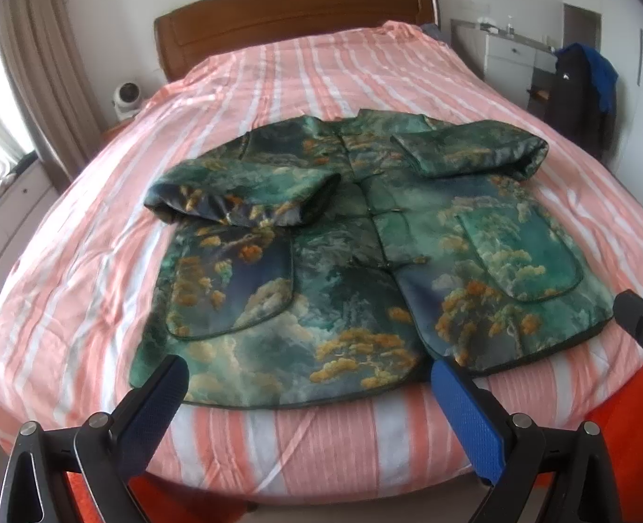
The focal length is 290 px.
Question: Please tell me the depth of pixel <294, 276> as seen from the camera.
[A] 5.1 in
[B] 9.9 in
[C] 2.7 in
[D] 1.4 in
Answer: B

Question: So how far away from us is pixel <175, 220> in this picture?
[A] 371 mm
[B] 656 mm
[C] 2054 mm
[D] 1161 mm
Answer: A

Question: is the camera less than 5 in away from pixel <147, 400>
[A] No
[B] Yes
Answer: B

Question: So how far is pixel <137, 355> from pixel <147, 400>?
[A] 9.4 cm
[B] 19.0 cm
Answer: B

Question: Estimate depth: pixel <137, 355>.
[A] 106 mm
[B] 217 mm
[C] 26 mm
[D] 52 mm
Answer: B

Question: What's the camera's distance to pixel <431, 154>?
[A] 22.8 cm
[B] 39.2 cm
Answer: B

